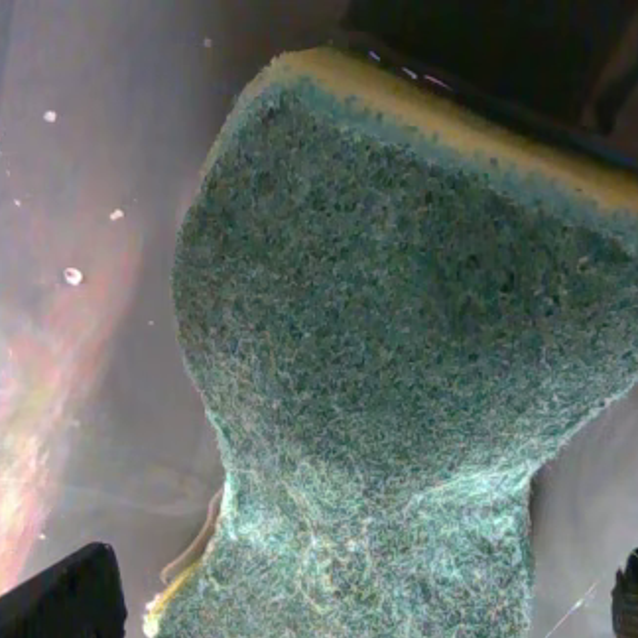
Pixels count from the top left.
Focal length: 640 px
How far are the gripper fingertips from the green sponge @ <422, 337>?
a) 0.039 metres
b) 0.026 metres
a)
